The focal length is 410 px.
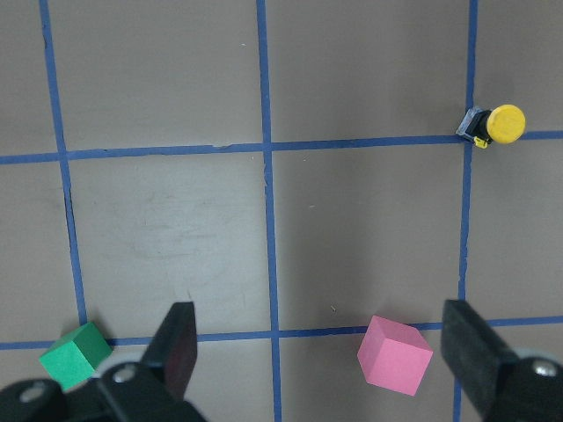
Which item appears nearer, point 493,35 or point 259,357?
point 493,35

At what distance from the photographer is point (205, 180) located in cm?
48.5

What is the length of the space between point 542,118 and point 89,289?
58.3cm

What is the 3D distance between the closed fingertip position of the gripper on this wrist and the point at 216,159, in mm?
350

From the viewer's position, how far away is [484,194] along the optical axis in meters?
0.499

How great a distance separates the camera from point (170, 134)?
1.557 feet

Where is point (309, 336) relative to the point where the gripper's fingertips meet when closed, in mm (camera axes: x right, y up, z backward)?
(15, -123, -364)

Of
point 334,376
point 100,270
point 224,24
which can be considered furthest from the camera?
point 334,376

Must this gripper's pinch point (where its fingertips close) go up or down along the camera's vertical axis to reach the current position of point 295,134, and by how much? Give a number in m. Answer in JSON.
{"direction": "up", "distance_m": 0.126}

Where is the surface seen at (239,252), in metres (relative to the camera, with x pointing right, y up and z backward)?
(-0.059, -0.053, -0.501)

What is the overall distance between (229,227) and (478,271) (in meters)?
0.316

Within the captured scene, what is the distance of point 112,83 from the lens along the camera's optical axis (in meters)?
0.463

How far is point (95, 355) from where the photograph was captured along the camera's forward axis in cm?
49.0

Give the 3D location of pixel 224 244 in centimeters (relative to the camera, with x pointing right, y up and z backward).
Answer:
(-7.7, -4.3, -49.9)

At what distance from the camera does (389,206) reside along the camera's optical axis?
0.497m

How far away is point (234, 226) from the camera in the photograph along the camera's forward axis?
496 millimetres

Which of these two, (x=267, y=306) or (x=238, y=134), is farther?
(x=267, y=306)

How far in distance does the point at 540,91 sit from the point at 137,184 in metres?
0.484

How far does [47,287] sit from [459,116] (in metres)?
0.536

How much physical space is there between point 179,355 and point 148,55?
417 millimetres

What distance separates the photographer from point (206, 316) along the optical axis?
1.687 feet

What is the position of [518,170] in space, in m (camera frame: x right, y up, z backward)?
(0.277, 0.048, -0.495)

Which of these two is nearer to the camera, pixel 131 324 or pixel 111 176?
pixel 111 176

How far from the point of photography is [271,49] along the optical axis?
0.462m

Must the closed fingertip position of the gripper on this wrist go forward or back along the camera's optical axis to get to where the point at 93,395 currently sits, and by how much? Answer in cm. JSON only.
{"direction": "back", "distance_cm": 6.3}

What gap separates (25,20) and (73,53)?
60mm

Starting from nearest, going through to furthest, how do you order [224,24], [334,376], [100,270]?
1. [224,24]
2. [100,270]
3. [334,376]
